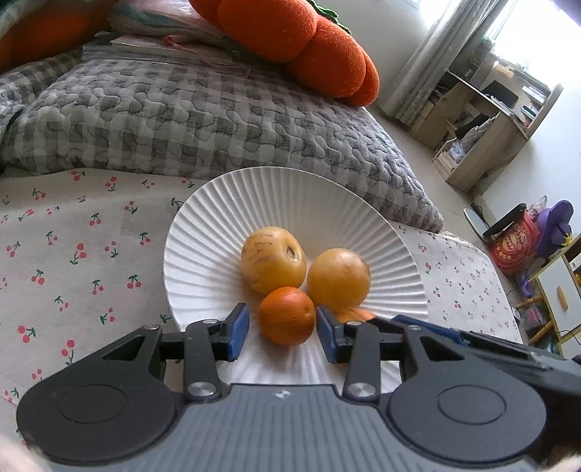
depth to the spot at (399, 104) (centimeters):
188
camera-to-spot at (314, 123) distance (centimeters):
29
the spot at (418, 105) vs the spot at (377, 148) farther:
spot at (418, 105)
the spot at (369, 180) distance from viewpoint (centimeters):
31
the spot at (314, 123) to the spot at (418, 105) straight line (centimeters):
216
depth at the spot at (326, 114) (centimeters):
32
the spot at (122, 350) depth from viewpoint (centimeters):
8
